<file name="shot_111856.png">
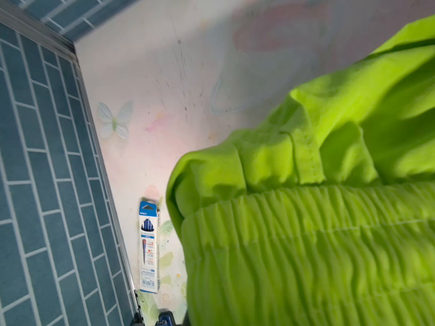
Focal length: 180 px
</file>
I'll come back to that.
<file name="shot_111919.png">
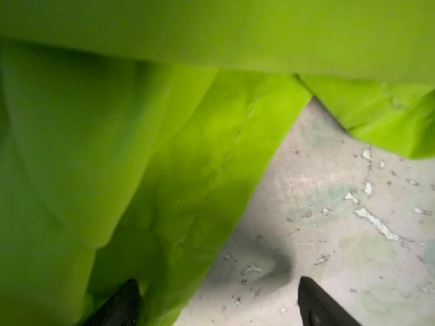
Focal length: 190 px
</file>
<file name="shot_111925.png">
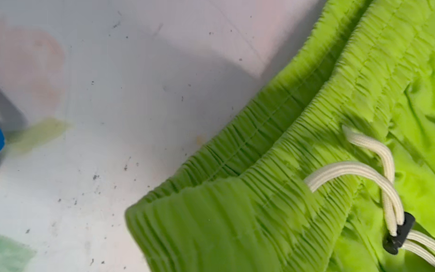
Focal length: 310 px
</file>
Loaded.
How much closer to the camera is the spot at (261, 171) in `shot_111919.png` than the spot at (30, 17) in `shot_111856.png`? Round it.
0.33 meters.
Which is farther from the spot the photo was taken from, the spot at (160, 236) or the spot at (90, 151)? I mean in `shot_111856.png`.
The spot at (90, 151).
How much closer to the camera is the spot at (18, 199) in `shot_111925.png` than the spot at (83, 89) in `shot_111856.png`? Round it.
0.35 meters.
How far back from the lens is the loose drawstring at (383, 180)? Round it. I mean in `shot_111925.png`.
0.15 meters.
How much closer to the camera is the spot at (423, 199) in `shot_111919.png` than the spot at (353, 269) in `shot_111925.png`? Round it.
0.07 meters.
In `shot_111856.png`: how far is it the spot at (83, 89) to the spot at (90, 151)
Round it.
0.16 meters.
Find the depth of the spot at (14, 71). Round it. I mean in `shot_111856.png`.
0.39 meters.
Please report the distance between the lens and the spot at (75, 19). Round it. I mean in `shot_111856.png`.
0.45 meters.
